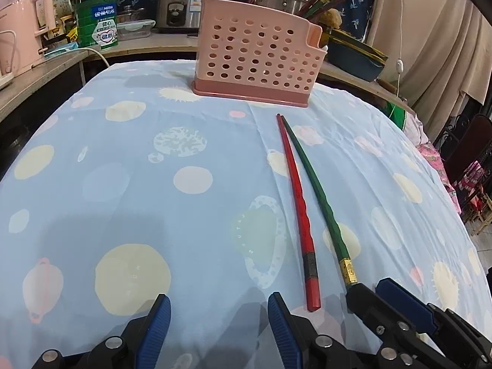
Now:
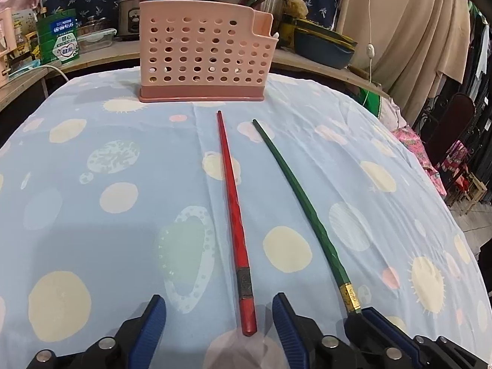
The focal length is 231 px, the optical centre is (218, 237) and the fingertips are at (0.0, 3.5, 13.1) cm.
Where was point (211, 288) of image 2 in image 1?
[285, 268]
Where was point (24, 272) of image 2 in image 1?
[89, 242]
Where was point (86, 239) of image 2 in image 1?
[161, 215]
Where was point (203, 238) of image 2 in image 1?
[275, 225]
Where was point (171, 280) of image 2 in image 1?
[251, 258]
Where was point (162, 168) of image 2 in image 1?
[231, 158]
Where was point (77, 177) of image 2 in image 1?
[144, 156]
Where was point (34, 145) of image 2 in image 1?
[87, 121]
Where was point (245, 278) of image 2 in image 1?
[312, 261]
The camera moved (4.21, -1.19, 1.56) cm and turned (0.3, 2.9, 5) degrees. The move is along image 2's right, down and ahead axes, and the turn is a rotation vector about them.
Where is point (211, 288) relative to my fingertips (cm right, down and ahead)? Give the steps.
Same point in image 1: (285, 268)
Lens distortion: small
With the camera's turn undone = (285, 268) rotated by (-0.3, -2.9, -5) degrees = (275, 263)
Parallax in x = 275 - 211 = 64 px
Pixels from centre = 275 - 218 = 57 px
Depth = (focal length · move right - pixels from centre · move ahead) / parallax = (231 · 4.21 - 57 · 1.56) / 64 = (972.51 - 88.92) / 64 = 883.59 / 64 = 13.8 cm
Right of the camera = (x - centre x) · depth / focal length = (211 - 218) · 13.8 / 231 = -0.4 cm
Down from the camera = (y - centre y) · depth / focal length = (288 - 237) · 13.8 / 231 = 3.0 cm
From the fingertips = (right, down, depth) - fingertips = (-0.4, 3.0, 13.8) - (0.0, 3.5, 13.1) = (-0.4, -0.5, 0.7) cm
Is that point where the fingertips would close? maybe
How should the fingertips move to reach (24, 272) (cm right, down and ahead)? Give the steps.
Same point in image 1: (89, 242)
Lens distortion: too large to triangulate
Depth by eye ≈ 11.8 cm
Right of the camera ≈ -13.6 cm
Down from the camera ≈ 2.5 cm
From the fingertips = (right, down, depth) - fingertips = (-13.6, 2.5, 11.8) - (0.0, 3.5, 13.1) = (-13.6, -1.0, -1.3) cm
Is that point where the fingertips would close? no
